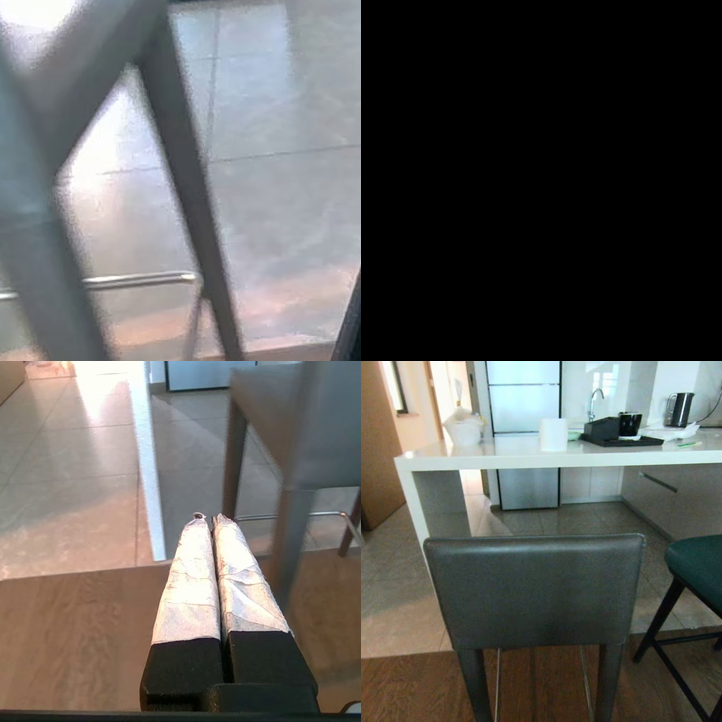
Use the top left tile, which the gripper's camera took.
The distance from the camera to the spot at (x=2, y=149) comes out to 0.43 m.
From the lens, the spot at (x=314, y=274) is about 1.20 m away.
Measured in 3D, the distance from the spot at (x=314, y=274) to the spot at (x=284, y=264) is 0.06 m.
